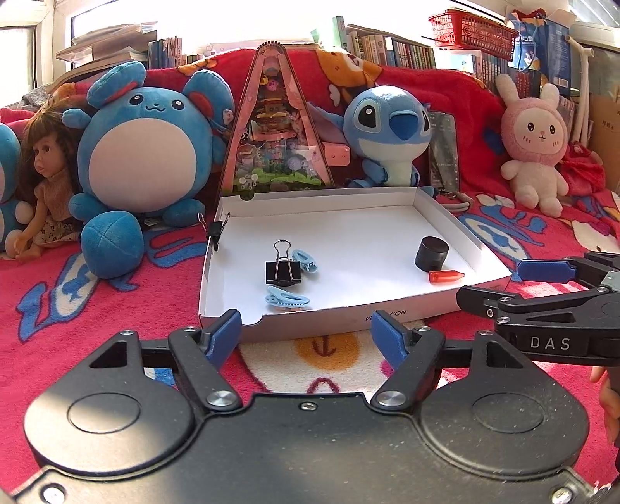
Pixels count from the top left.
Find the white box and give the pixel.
(x=442, y=211)
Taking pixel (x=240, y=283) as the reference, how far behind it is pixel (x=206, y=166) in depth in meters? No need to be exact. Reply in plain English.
It's 0.09 meters deeper.
